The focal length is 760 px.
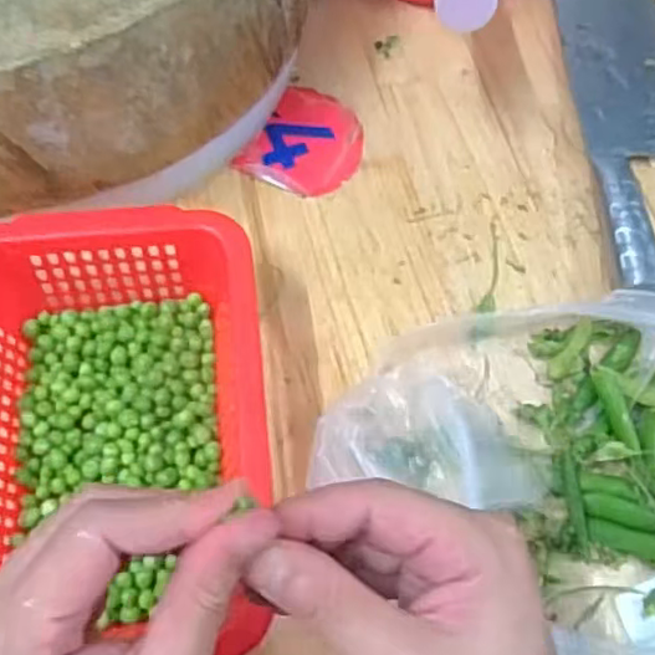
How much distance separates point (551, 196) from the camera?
52.3cm

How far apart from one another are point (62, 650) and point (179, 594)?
1.46 inches

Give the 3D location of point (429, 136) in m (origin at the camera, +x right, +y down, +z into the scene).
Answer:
(0.073, -0.137, 0.541)

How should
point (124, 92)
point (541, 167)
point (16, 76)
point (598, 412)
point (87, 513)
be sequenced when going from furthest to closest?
point (541, 167) → point (598, 412) → point (124, 92) → point (16, 76) → point (87, 513)

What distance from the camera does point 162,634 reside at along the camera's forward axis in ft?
0.80

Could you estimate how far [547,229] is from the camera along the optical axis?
1.676 ft

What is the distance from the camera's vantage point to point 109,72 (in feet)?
1.27

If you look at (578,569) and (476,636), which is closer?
(476,636)

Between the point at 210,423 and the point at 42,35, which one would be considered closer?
the point at 42,35

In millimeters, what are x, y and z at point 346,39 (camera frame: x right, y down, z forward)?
(15, -221, 577)

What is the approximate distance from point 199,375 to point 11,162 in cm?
15.4

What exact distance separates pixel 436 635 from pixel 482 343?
0.821ft

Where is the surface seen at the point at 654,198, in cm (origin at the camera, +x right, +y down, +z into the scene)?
(22.9, -9.1, 52.5)

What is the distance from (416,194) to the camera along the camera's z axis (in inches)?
20.47

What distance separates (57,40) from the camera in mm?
361

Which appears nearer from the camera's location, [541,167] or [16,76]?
[16,76]

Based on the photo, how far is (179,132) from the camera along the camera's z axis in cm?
45.4

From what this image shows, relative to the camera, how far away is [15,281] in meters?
0.42

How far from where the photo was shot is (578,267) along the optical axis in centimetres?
49.9

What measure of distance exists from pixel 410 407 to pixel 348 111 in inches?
9.21

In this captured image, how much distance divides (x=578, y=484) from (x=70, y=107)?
1.111 feet

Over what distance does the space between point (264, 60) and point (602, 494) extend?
1.072ft

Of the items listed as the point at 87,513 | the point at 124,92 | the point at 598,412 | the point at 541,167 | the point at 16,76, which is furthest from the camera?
the point at 541,167
